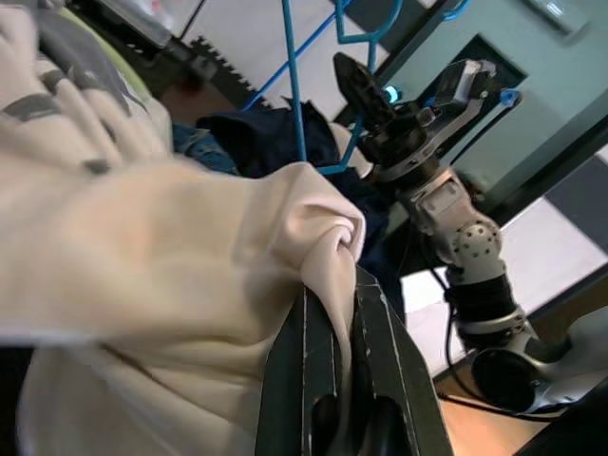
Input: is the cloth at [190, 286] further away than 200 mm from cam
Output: nope
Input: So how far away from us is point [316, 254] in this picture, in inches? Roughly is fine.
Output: It's roughly 3 in from the lens.
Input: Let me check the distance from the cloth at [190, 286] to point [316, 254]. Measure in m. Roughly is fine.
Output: The distance is about 0.03 m.
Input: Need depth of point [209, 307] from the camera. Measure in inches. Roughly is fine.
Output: The camera is 4 in from point [209, 307].
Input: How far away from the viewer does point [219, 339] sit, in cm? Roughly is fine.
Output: 9 cm.
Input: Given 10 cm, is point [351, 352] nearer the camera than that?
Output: yep
